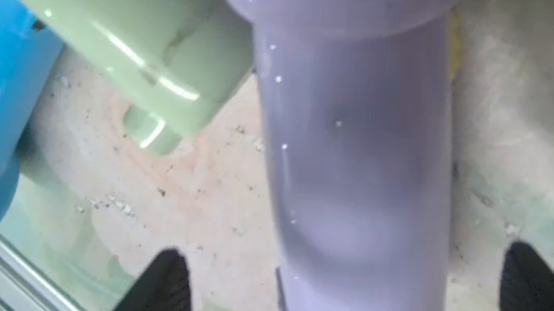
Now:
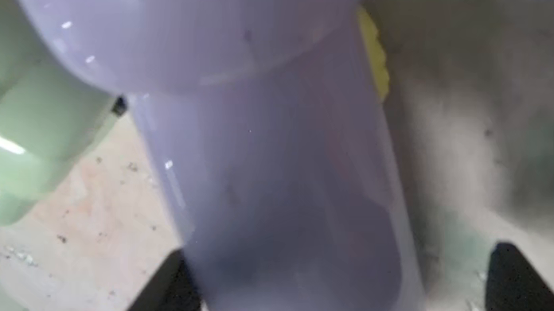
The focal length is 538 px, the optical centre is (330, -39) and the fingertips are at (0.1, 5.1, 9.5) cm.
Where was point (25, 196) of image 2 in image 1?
[179, 132]
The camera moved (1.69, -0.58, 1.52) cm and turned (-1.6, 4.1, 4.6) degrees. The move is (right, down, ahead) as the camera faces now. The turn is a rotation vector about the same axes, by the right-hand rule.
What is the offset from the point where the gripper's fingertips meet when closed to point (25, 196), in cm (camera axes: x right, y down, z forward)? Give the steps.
Same point in image 1: (179, 132)
Lens distortion: small
With the camera's turn undone = (179, 132) rotated by (1.6, -4.1, -4.6) degrees = (152, 132)
Parallax in x = 152 − 25 = 127 px
Pixels from centre = 152 − 330 = -178 px
Depth = (focal length × move right − pixels from centre × move ahead) / parallax = (538 × 1.69 − (-178) × 1.52) / 127 = (909.22 − (-270.56)) / 127 = 1179.78 / 127 = 9.3 cm
Right of the camera ≈ -5.3 cm
Down from the camera ≈ 3.8 cm
Offset = (right, down, depth) − fingertips = (-5.3, 3.8, 9.3) − (0.1, 5.1, 9.5) = (-5.4, -1.3, -0.2) cm
Between the fingers? no
